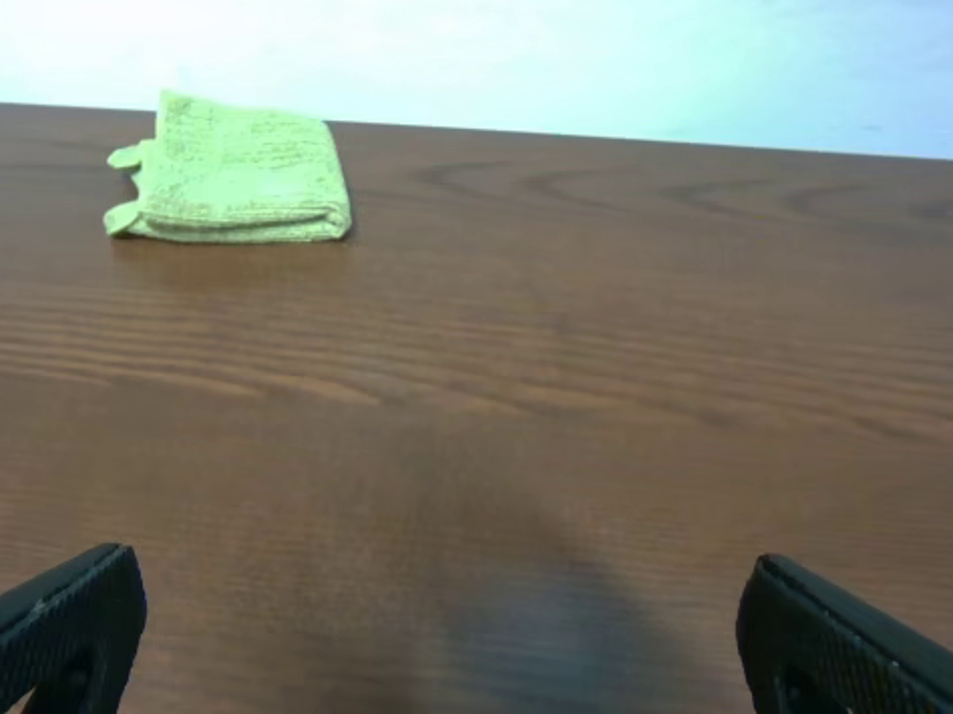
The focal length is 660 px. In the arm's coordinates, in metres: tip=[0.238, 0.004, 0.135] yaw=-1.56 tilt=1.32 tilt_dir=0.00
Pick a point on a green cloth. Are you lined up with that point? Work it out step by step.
Green cloth: at (238, 171)
Going straight down, the gripper lands: below the image
Gap right in the image ≈ -0.129 m
Gap up in the image ≈ 0.359 m
Image right, in the arm's axes = (cos(yaw), sin(yaw)) = (cos(-1.56), sin(-1.56)) = (0.011, -1.000)
Image up, in the arm's axes = (-sin(yaw), cos(yaw)) = (1.000, 0.011)
Move = gap right × image right + gap up × image up = -0.129 × (0.011, -1.000) + 0.359 × (1.000, 0.011) = (0.358, 0.133) m
Goal = tip + move = (0.238, 0.004) + (0.358, 0.133) = (0.596, 0.137) m
Length of the move = √(0.358² + 0.133²) = 0.382 m
Lined up (within 0.02 m)? 0.382 ≥ 0.02, so no
